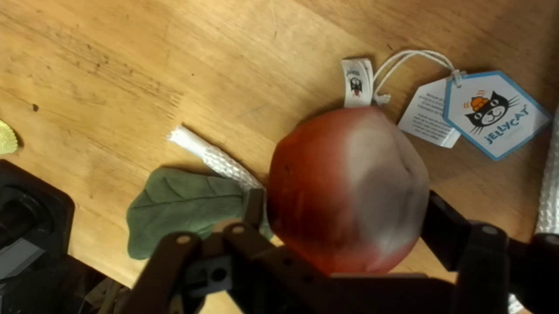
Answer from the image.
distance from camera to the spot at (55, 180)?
26.8 cm
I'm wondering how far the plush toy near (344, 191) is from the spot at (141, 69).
14.6 cm
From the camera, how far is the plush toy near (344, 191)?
13.7 cm
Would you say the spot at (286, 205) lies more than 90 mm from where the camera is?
Yep
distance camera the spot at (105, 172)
24.9 cm
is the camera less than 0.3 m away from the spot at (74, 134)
Yep
